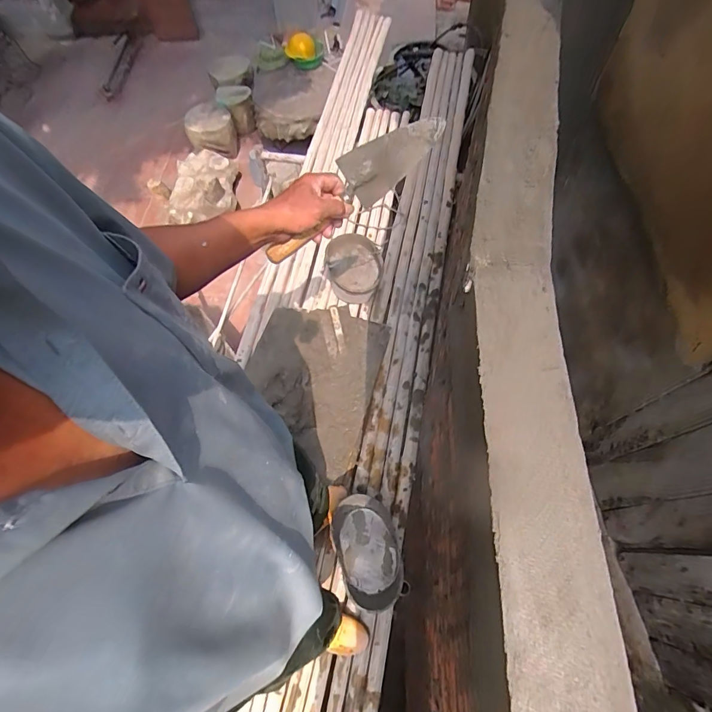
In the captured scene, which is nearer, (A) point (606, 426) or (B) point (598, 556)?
(B) point (598, 556)

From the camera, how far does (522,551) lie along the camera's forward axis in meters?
0.430

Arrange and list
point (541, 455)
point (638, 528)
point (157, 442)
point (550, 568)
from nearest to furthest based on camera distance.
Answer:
point (157, 442), point (550, 568), point (541, 455), point (638, 528)

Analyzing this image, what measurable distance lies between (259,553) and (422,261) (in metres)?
1.654

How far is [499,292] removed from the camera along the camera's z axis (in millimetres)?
564

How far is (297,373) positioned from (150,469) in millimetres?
1347

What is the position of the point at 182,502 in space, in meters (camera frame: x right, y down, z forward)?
(-0.101, 0.086, 0.238)

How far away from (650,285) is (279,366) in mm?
1269

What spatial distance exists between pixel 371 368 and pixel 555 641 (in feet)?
3.994

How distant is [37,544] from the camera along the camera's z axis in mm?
152

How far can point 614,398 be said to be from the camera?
1439mm

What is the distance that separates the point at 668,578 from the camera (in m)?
1.253

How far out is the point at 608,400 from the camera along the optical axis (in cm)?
150.3

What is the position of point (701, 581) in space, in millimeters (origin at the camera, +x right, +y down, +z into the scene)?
(939, 612, 1103)

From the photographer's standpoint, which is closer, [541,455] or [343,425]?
[541,455]

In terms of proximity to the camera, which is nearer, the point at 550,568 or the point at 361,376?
the point at 550,568

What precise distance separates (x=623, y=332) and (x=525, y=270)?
102.5 centimetres

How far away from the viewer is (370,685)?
1.156 meters

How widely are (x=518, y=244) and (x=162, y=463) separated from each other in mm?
572

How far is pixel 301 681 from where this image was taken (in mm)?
1158

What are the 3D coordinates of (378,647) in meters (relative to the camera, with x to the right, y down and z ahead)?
(0.066, 0.850, 1.186)

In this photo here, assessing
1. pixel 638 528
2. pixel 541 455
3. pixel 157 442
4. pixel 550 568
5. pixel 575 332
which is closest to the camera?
pixel 157 442

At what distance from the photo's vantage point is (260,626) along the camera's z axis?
32.2 cm
